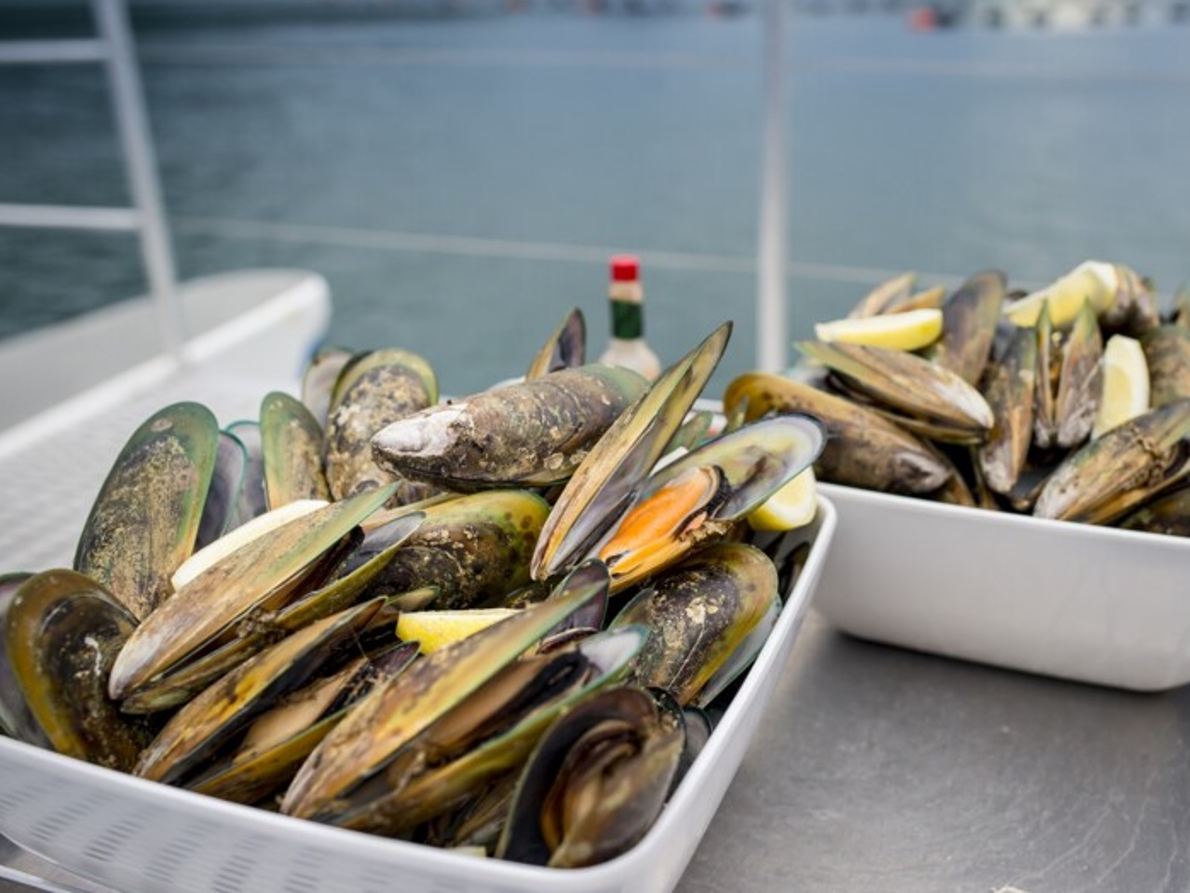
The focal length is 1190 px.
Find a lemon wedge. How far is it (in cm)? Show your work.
Position in the image: (885, 329)
Endpoints: (815, 333), (941, 328)
Size in the image = sqrt((941 - 815)^2 + (333 - 328)^2) = 126 px
Real size ≈ 6.5 cm
Depth = focal length * real size / size in the image = 1190 * 6.5 / 126 = 61.4 cm
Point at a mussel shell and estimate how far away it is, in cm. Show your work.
Position in the image: (428, 697)
Endpoints: (282, 806), (602, 564)
Size in the image = sqrt((602 - 282)^2 + (806 - 564)^2) = 401 px
Real size ≈ 12.1 cm
Depth = focal length * real size / size in the image = 1190 * 12.1 / 401 = 35.9 cm
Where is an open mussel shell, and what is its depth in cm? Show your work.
Position in the image: (490, 733)
Endpoints: (340, 825), (643, 627)
Size in the image = sqrt((643 - 340)^2 + (825 - 627)^2) = 362 px
Real size ≈ 10.9 cm
Depth = focal length * real size / size in the image = 1190 * 10.9 / 362 = 35.8 cm
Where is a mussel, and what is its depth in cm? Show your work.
Position in the image: (512, 430)
Endpoints: (386, 464), (645, 389)
Size in the image = sqrt((645 - 386)^2 + (464 - 389)^2) = 270 px
Real size ≈ 10.5 cm
Depth = focal length * real size / size in the image = 1190 * 10.5 / 270 = 46.3 cm
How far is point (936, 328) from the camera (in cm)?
61.4
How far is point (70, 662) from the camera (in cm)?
39.1
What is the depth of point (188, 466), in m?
0.471
